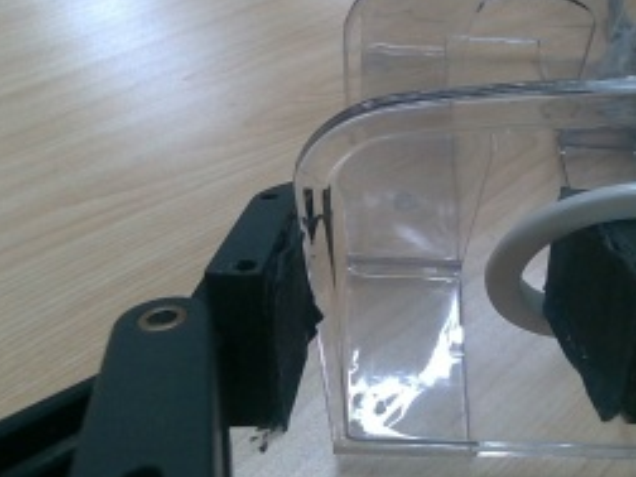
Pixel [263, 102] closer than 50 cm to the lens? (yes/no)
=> Yes.
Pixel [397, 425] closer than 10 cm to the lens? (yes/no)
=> No.
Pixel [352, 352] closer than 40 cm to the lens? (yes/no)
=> Yes.
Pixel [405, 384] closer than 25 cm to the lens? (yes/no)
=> Yes.
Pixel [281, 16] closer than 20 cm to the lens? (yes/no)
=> No.
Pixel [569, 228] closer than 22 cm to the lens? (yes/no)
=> Yes.
